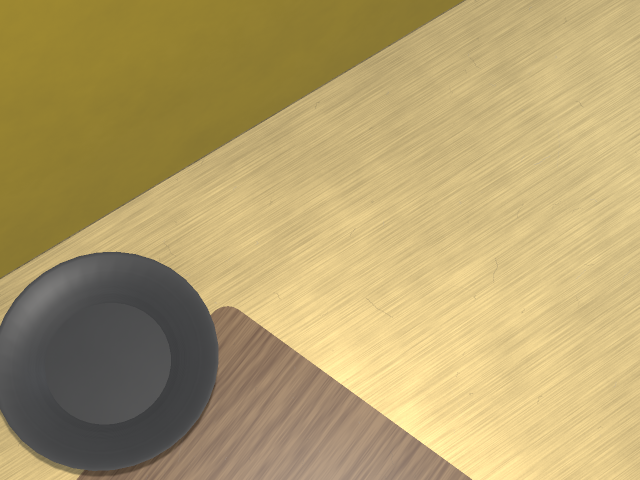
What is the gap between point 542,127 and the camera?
38.17 inches

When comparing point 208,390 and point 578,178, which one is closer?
point 208,390

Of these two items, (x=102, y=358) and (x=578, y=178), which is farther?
(x=578, y=178)

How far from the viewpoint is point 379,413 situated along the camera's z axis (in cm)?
88.7

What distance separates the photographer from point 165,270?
2.973 ft

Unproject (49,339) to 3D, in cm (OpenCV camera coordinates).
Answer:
(-19.4, 7.1, 89.9)

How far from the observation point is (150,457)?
85.7 centimetres

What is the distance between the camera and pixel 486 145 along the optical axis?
963 mm

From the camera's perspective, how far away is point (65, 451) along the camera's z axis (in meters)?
0.861

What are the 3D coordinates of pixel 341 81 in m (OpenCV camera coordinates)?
(0.017, -0.124, 0.982)

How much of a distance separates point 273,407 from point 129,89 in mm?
466

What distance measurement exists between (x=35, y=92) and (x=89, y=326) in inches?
12.62

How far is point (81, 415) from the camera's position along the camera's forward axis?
88.0 centimetres

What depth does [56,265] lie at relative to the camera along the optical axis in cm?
90.7

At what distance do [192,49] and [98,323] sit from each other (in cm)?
42.5

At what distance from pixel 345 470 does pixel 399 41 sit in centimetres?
34.4

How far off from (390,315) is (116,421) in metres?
0.210

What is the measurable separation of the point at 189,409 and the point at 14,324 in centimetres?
14.1

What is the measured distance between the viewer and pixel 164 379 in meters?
0.890

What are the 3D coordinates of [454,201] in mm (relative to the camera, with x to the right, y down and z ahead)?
(102, -29, 946)

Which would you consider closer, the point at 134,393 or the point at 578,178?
the point at 134,393
